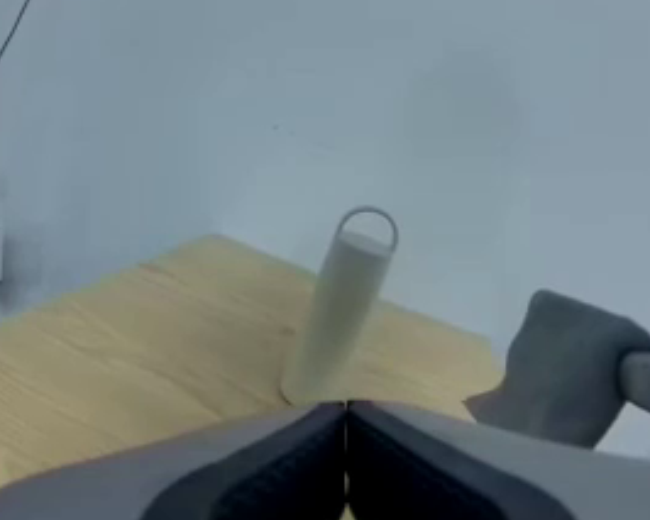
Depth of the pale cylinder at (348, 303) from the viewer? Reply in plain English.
The pale cylinder at (348, 303) has a depth from the camera of 32.7 cm.
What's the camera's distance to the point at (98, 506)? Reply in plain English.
In this image, the depth of the point at (98, 506) is roughly 5.3 cm.
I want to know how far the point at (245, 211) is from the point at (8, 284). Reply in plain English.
The point at (8, 284) lies at a distance from the point at (245, 211) of about 72.6 cm.
